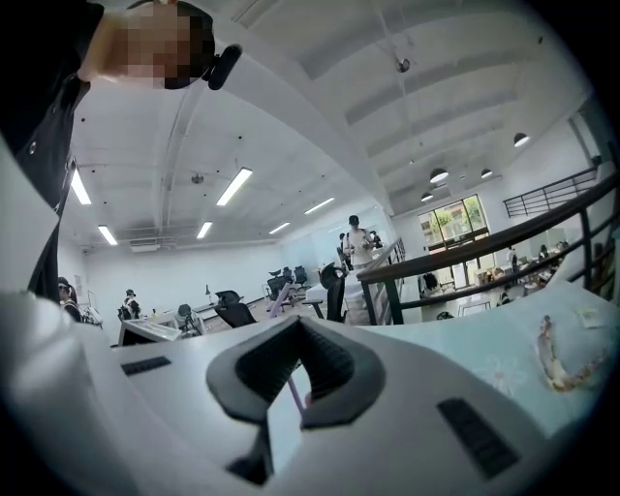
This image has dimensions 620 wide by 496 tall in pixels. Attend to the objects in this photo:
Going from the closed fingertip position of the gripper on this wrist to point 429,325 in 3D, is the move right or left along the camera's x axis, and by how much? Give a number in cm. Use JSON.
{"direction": "right", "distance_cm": 54.4}

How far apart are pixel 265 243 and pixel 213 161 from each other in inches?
170.53

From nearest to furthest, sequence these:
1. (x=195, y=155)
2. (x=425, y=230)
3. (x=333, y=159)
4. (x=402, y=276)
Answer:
(x=402, y=276) → (x=333, y=159) → (x=195, y=155) → (x=425, y=230)

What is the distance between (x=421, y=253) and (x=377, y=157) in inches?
166.04

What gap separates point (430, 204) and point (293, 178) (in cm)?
546.6

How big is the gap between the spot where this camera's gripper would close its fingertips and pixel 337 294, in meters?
1.003

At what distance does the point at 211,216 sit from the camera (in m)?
4.508

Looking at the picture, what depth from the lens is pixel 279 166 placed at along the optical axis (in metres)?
3.324

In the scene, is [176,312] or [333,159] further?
[176,312]

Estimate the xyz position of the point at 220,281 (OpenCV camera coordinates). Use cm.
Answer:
(-318.2, 127.4, 497.5)

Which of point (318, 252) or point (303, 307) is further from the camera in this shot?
point (318, 252)

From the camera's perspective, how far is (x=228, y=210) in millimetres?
4551

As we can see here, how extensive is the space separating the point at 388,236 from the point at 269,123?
4.758 meters

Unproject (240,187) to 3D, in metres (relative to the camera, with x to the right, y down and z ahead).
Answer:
(-1.766, -1.641, 3.655)

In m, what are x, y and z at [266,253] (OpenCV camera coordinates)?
(-1.714, 0.263, 6.390)

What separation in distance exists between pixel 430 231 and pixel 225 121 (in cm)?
717.6

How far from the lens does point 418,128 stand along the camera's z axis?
255.3cm

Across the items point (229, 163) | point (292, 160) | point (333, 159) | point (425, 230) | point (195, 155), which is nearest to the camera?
point (333, 159)

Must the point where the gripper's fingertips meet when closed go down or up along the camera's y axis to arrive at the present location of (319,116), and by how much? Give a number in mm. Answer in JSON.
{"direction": "up", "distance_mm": 1035}

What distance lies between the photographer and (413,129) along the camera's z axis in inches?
102.29

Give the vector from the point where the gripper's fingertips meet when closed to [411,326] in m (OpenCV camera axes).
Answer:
(0.483, 0.305, 0.421)

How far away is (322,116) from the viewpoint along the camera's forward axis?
0.896 meters

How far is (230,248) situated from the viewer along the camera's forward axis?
5510 millimetres

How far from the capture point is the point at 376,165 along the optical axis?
3.986m

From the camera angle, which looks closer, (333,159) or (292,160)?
(333,159)

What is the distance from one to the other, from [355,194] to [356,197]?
11.6 centimetres

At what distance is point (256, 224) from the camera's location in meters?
6.264
